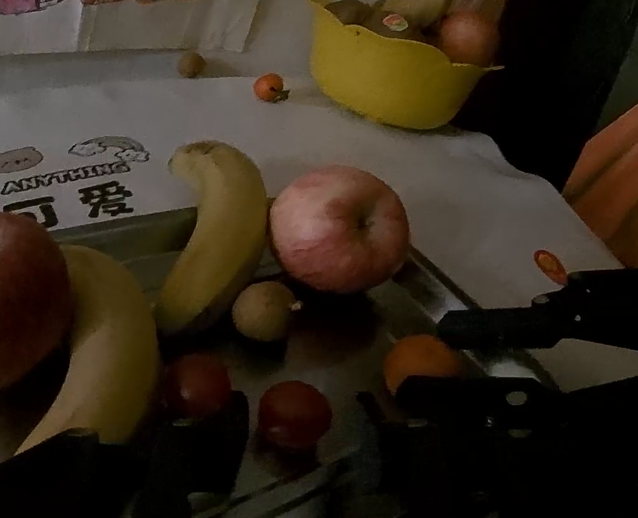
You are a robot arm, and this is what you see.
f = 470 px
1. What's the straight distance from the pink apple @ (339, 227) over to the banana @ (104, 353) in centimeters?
11
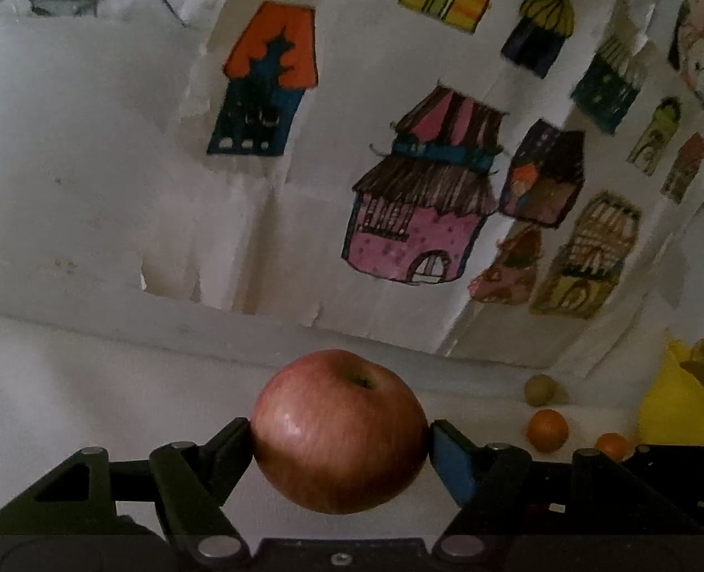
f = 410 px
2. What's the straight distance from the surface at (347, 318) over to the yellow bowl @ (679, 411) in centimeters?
30
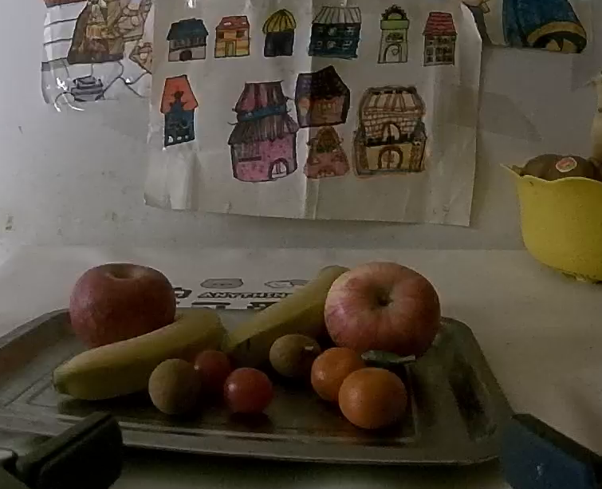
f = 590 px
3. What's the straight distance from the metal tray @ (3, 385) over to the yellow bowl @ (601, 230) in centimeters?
48
